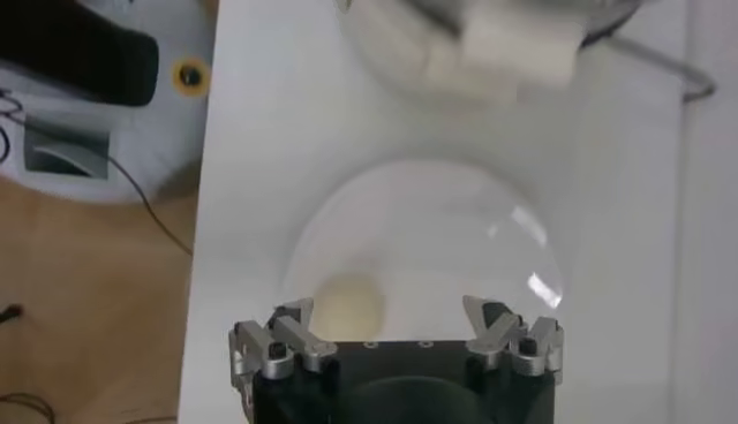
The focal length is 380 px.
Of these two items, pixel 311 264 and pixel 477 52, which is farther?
pixel 311 264

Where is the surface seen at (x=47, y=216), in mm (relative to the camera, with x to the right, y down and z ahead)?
(-923, -1, 1075)

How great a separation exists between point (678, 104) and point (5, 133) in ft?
4.11

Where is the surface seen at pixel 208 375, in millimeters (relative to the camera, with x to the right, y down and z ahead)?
(-166, 160, 383)

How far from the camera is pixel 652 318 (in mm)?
455

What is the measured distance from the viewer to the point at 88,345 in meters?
1.08

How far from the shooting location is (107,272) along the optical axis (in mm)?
1094

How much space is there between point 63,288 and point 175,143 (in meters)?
0.59

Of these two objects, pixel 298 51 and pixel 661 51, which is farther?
pixel 661 51

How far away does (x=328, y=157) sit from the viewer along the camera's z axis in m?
0.41

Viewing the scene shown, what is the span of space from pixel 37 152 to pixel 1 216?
0.37 m

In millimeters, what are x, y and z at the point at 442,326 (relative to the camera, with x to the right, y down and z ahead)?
(75, 120, 418)

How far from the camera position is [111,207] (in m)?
1.10

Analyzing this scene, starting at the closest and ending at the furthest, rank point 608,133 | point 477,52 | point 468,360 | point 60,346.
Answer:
point 468,360 < point 477,52 < point 608,133 < point 60,346

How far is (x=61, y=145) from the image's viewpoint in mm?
862

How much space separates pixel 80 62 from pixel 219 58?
56.8 centimetres

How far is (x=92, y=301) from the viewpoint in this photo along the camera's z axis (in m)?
1.09

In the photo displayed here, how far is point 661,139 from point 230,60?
510mm

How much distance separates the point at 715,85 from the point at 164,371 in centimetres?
136.2

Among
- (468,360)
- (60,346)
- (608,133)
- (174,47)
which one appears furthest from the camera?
(60,346)

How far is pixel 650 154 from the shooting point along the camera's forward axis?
45.9 cm

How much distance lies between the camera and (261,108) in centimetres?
40.1

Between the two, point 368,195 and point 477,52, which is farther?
point 368,195
